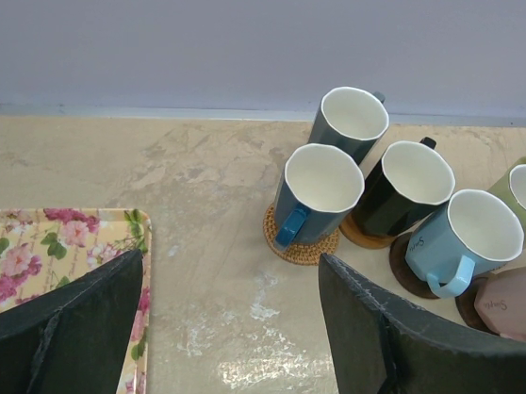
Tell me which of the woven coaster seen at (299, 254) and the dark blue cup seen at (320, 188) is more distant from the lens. the woven coaster
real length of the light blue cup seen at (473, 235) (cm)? about 12 centimeters
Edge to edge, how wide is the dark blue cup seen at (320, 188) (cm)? about 8 centimeters
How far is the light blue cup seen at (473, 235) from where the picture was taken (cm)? about 39 centimeters
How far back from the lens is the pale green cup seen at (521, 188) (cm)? about 43 centimeters
